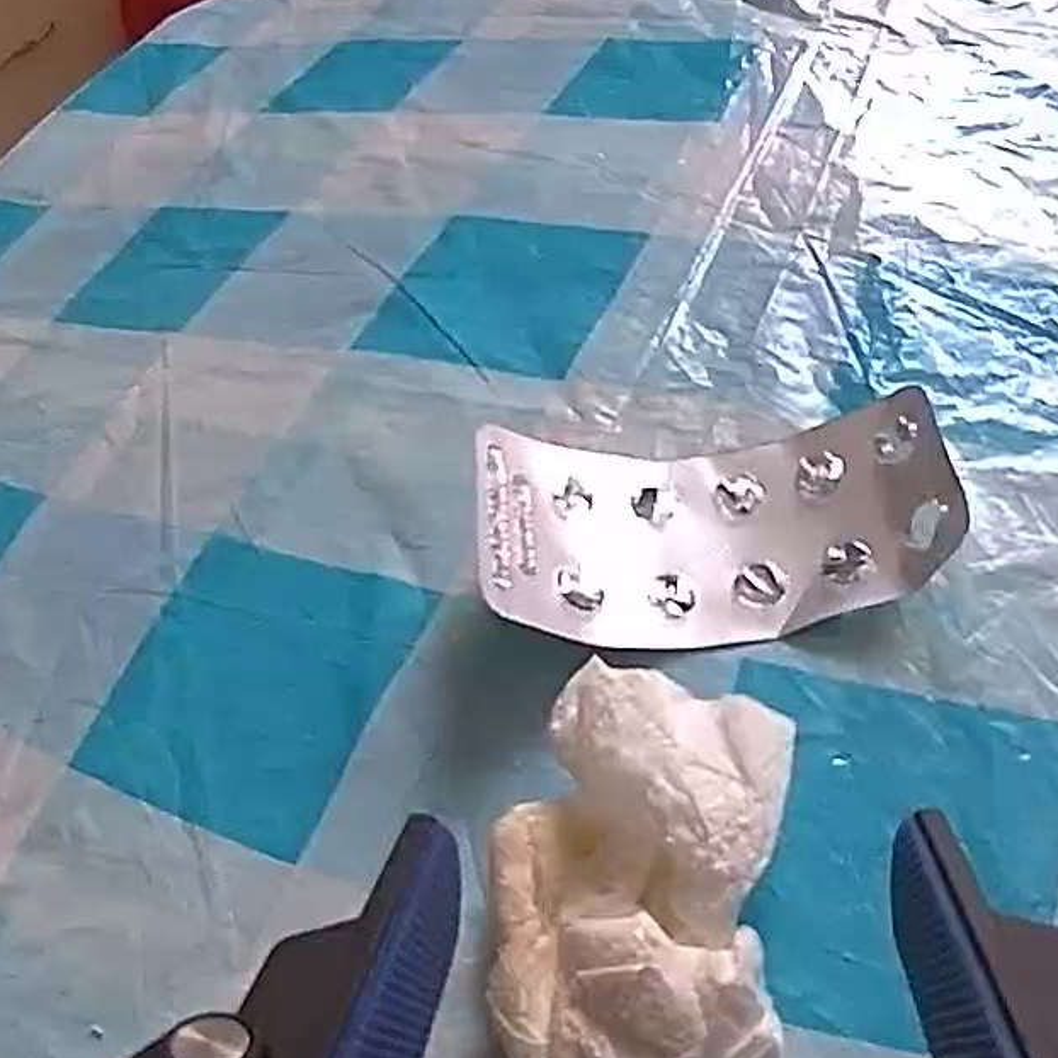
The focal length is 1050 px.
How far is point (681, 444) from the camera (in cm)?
19.9
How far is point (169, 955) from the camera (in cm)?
14.2
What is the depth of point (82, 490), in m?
0.210
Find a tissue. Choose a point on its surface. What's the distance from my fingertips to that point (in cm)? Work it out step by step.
Where the fingertips would meet: pixel (685, 875), depth ~ 12.9 cm
Tissue: pixel (635, 1023), depth ~ 11.2 cm
Forward = object depth - fingertip depth = 11.2 - 12.9 = -1.7 cm
Right of the fingertips ~ -0.6 cm
Down from the fingertips ~ 1.3 cm
Total distance = sqrt(forward**2 + right**2 + down**2) = sqrt((-1.7)**2 + (-0.6)**2 + 1.3**2) = 2.2 cm
